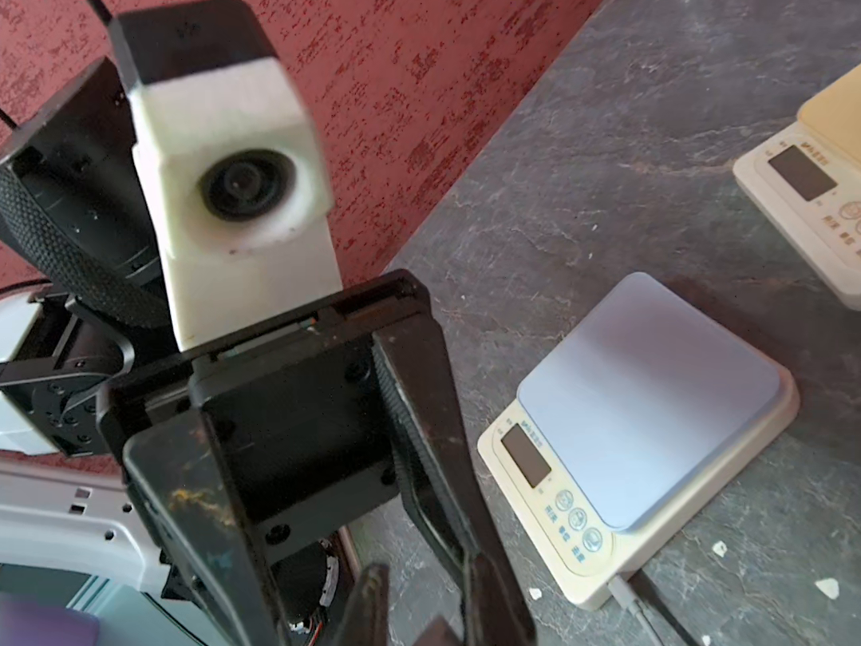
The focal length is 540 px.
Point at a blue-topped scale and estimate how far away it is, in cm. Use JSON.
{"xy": [649, 402], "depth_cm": 32.7}
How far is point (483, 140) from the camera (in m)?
0.730
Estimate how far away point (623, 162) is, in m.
0.497
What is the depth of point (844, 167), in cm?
33.7
